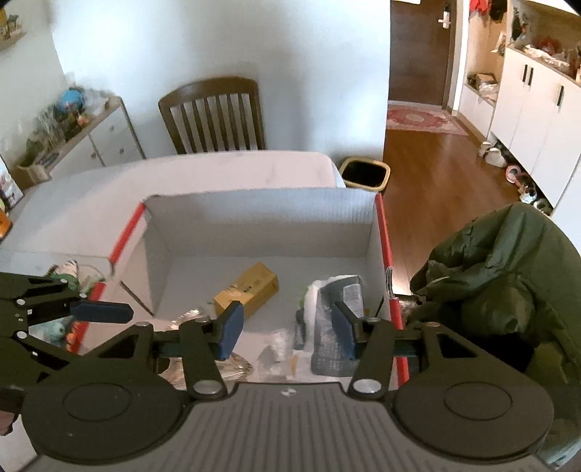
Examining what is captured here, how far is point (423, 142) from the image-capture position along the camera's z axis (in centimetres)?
192.9

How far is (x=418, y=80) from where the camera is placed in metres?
2.188

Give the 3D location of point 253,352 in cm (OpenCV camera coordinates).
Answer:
(-3.7, 11.8, 27.7)

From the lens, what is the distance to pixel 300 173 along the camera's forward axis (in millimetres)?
481

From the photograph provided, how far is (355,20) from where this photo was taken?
2.584 feet

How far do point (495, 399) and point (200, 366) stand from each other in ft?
0.245

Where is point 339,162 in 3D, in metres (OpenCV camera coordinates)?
(0.264, -0.415, 1.339)

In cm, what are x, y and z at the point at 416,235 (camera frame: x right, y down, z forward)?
(68.7, -4.2, 134.3)

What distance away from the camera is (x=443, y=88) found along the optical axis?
7.218 feet

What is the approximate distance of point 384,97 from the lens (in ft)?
3.427

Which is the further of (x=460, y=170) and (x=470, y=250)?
(x=460, y=170)

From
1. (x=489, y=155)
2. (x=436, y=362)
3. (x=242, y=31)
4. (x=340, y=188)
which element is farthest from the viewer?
(x=489, y=155)

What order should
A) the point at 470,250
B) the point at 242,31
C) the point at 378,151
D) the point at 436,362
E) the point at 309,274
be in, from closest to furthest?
the point at 436,362, the point at 309,274, the point at 470,250, the point at 242,31, the point at 378,151

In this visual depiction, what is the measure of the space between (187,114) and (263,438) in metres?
1.282

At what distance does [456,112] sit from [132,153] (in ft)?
9.550

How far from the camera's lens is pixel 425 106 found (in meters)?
2.375

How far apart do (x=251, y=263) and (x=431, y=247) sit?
1215 mm

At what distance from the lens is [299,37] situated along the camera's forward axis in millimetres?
874

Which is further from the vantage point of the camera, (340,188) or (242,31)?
(242,31)

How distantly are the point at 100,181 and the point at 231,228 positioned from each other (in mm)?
513

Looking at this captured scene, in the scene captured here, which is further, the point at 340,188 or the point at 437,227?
the point at 437,227

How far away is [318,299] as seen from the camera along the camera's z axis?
260 mm

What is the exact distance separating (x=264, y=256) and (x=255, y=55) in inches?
39.54
